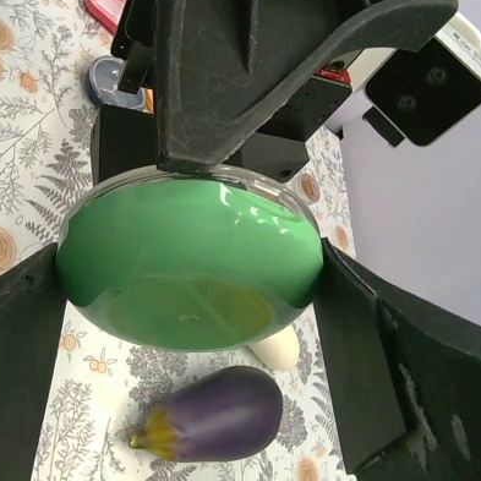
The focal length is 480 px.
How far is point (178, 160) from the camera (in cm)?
10.4
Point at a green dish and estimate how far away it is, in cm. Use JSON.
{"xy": [175, 261], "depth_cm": 10.7}
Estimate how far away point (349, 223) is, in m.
0.852
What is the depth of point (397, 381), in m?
0.085
